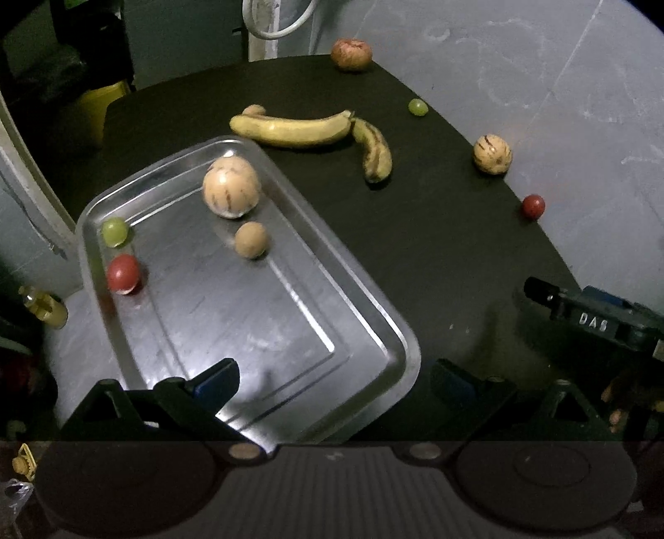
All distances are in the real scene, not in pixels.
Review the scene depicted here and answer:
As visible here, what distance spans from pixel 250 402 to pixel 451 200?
284 mm

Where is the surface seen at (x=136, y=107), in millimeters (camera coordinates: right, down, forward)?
(-296, -265, 327)

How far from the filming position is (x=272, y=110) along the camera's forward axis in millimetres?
346

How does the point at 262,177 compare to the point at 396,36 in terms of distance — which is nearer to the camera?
the point at 262,177

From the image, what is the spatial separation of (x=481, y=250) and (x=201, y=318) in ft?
0.882

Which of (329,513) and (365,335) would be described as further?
(365,335)

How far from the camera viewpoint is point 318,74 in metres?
0.410

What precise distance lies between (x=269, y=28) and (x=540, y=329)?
836 mm

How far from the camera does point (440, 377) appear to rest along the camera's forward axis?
130 millimetres

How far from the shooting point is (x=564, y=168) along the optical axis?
0.272m

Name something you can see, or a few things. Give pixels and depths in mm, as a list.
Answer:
- striped melon (231, 187): 228 mm
- red tomato (123, 274): 200 mm
- green grape (115, 231): 220 mm
- small brown fruit (251, 239): 228 mm

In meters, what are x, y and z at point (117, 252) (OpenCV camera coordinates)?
(-0.202, -0.032, 0.231)

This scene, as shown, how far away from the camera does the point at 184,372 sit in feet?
0.656

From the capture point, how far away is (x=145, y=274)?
0.227 m

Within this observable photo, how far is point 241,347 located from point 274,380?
34 mm

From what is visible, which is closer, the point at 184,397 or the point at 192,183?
the point at 184,397

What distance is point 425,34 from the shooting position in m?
0.345

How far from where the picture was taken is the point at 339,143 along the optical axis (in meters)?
0.330
